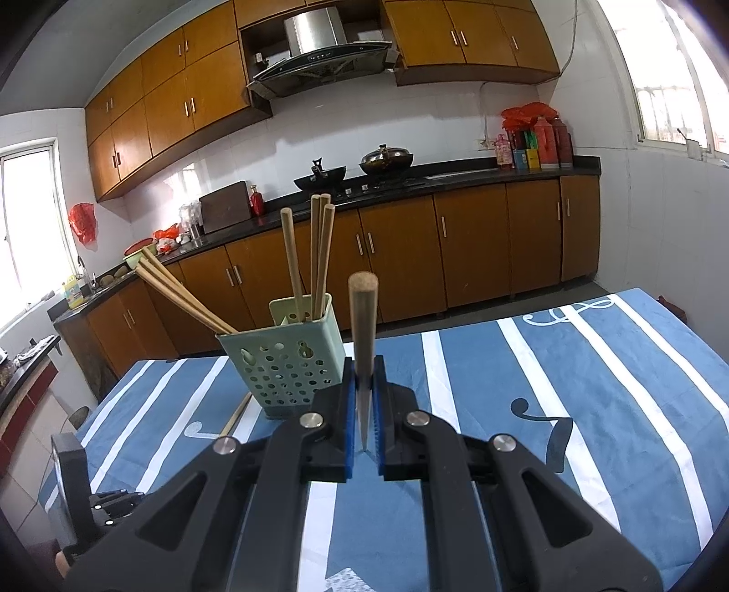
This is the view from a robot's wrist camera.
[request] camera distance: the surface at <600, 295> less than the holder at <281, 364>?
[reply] No.
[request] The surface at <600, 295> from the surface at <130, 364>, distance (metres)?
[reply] 3.01
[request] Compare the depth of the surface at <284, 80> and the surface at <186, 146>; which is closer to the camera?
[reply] surface at <284, 80>
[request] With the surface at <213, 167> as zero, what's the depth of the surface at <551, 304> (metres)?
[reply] -0.31
